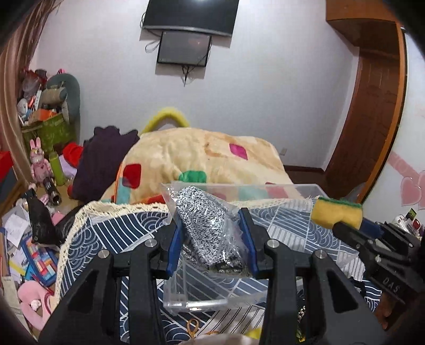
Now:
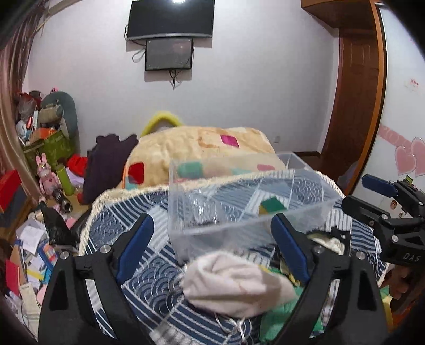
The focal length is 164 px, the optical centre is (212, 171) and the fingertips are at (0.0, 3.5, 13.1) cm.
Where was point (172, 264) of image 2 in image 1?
[165, 315]
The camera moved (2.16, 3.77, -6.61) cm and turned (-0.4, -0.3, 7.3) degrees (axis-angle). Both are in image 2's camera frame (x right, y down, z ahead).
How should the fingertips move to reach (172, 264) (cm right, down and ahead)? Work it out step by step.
Same point in image 1: (165, 315)
Lens distortion: too large to triangulate
Depth ~ 19.3 cm
Right of the camera ~ -5.5 cm
Down from the camera ~ 12.8 cm
From the fingertips = (right, down, depth) - fingertips = (-5.5, 12.8, 19.3) - (0.0, 3.5, 13.1) = (-5.5, 9.3, 6.2) cm
If I closed now, would that point be between the fingertips? no
